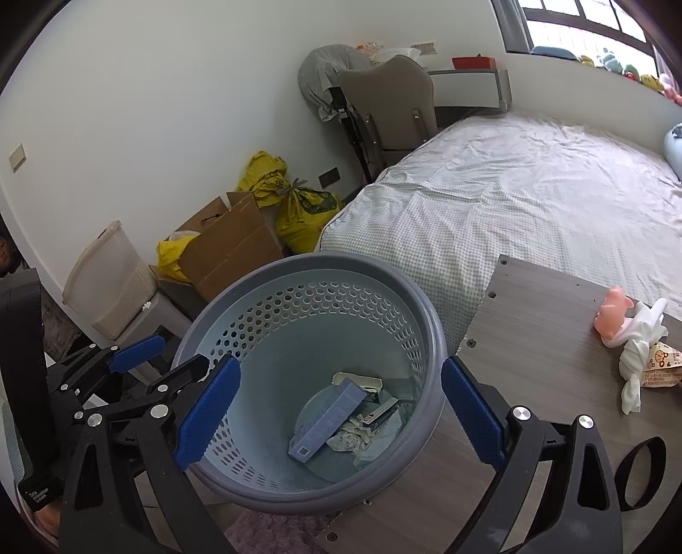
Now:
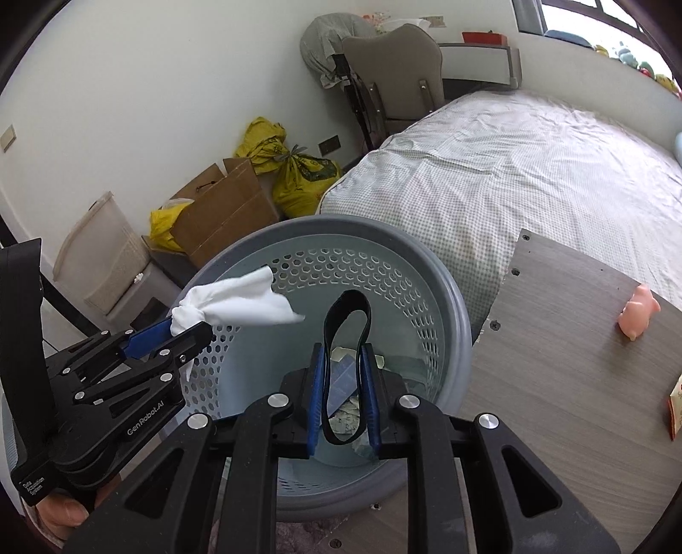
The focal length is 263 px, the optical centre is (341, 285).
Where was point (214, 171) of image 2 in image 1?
[218, 205]
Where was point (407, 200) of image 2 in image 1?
[400, 232]
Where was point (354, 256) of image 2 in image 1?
[349, 288]
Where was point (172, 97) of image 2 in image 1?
[177, 130]
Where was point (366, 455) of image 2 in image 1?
hidden
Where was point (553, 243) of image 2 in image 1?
[532, 265]
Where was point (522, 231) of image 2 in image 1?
[501, 257]
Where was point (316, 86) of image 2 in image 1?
[315, 119]
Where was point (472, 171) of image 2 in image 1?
[461, 200]
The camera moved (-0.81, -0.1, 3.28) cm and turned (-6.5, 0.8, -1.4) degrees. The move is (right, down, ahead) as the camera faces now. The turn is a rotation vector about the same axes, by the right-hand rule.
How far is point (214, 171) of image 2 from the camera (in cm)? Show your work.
Match in image 1: (218, 205)
Lens distortion: too large to triangulate
Estimated depth ≈ 100.9 cm
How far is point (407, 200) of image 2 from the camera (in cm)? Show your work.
Match in image 1: (400, 232)
Lens distortion: small
With the camera's turn undone = (400, 232) rotated by (6.5, -0.8, 1.4) degrees = (400, 202)
Shift in x = 400 − 407 = -7 px, too small to triangulate
Estimated depth ≈ 42.9 cm
